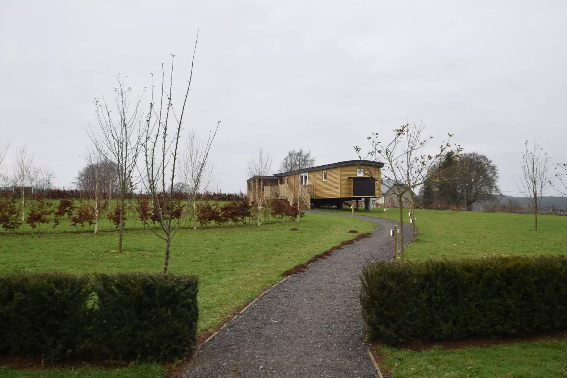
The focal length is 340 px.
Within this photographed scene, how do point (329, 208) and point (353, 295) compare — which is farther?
point (329, 208)

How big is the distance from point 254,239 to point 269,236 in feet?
5.37

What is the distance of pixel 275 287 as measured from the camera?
8.43 meters

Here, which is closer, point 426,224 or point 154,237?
point 154,237

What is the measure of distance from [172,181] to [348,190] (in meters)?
28.8

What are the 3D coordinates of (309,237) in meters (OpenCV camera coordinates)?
(1.41, 2.59, 17.92)

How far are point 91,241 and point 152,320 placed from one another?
44.3ft

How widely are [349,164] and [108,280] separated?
29576 millimetres

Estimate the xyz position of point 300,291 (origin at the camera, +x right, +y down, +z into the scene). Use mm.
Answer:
(414, 2466, 8081)

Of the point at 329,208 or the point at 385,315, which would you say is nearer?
the point at 385,315

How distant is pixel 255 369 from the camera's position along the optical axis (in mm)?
4461

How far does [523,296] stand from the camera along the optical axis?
5381mm

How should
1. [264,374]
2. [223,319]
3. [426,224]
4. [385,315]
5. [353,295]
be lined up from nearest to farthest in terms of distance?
[264,374] → [385,315] → [223,319] → [353,295] → [426,224]

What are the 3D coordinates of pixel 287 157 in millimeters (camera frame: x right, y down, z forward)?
(829, -6243, 67392)

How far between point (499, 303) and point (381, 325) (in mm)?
1918

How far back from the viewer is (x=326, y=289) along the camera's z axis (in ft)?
27.1

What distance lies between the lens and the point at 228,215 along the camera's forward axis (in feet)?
77.9

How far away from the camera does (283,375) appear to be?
4295 millimetres

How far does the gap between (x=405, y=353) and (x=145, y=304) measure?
12.5 ft

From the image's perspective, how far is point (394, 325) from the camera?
5.15 meters

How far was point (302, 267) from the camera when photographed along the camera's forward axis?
10391 millimetres

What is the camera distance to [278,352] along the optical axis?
493 cm

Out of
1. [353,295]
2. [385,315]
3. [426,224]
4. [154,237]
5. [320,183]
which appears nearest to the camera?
[385,315]
